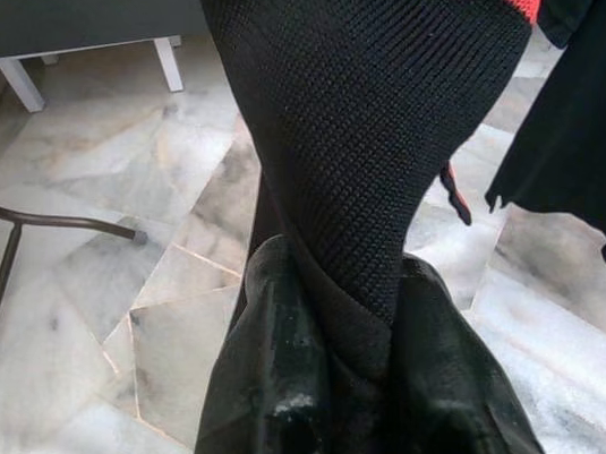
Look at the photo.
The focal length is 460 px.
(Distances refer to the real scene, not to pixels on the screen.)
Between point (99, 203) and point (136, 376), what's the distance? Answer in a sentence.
My estimate is 44.6 cm.

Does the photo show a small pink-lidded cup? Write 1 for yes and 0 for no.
0

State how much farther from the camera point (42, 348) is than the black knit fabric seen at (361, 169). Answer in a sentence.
Point (42, 348) is 81.9 cm farther back.

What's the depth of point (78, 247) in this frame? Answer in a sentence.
The camera is 101.2 cm from point (78, 247).

